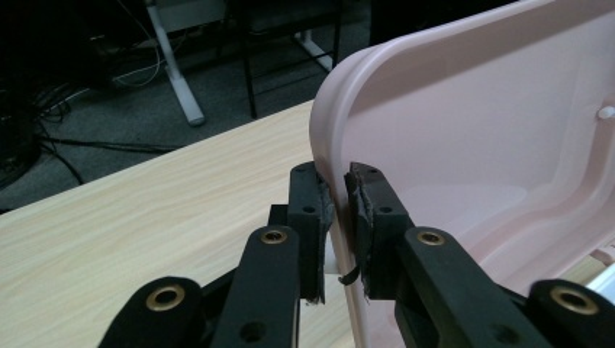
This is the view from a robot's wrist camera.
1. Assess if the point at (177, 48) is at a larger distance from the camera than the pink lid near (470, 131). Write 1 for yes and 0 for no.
1
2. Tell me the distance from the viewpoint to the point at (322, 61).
1681 mm
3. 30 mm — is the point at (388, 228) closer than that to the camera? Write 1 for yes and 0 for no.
0
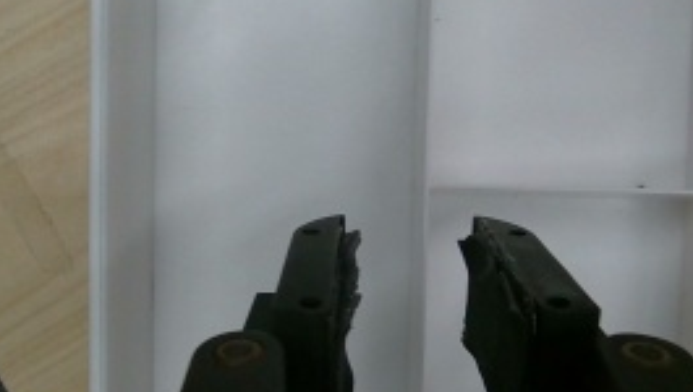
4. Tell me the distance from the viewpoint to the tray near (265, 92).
162 mm
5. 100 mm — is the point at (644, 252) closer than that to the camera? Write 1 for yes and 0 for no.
0
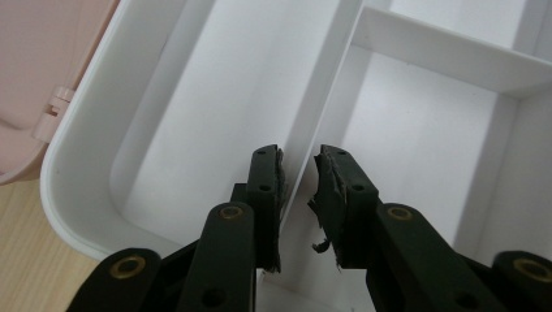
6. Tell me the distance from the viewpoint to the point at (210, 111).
184 mm
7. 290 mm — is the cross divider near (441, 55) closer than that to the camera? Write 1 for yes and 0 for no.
1
